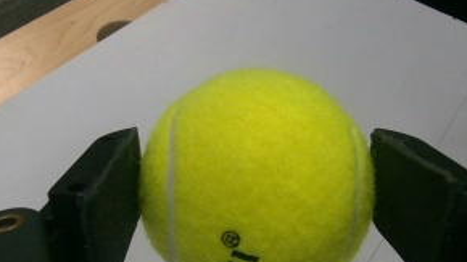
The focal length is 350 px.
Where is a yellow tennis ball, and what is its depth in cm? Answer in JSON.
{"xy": [256, 185], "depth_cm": 8.4}
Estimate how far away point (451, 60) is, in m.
0.348
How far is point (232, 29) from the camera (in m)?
0.348
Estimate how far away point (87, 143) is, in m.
0.266
